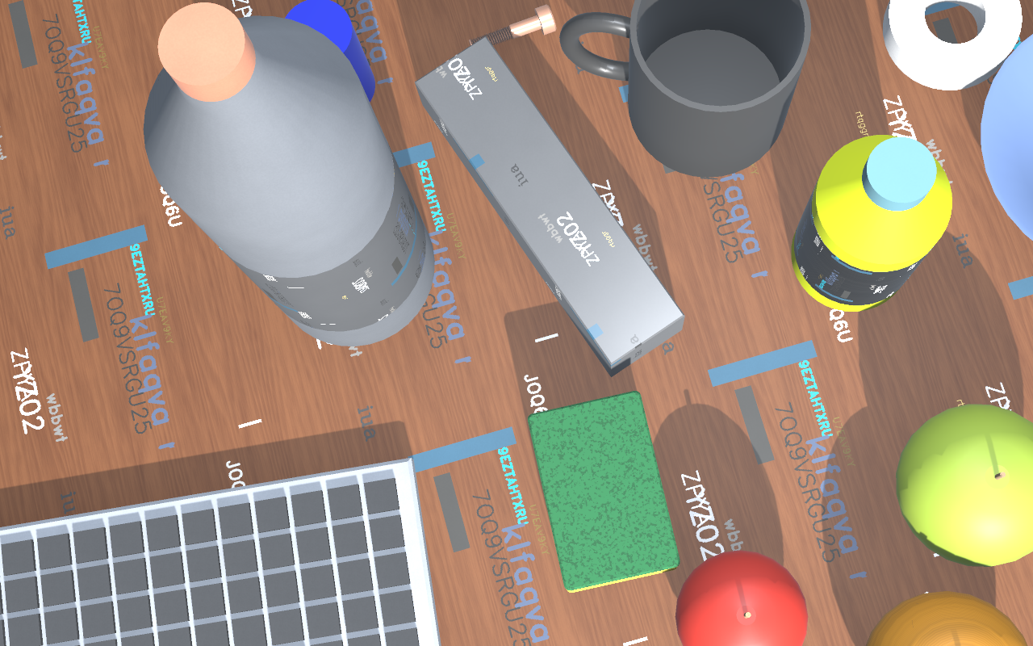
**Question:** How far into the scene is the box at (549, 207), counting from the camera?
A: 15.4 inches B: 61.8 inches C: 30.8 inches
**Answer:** C

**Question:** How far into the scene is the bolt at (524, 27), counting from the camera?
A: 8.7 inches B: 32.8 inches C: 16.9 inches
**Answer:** B

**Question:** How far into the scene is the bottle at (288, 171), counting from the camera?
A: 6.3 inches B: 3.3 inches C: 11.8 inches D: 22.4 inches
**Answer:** D

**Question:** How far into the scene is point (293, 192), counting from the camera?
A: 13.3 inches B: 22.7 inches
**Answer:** B

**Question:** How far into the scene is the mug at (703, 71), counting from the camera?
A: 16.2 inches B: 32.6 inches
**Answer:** B

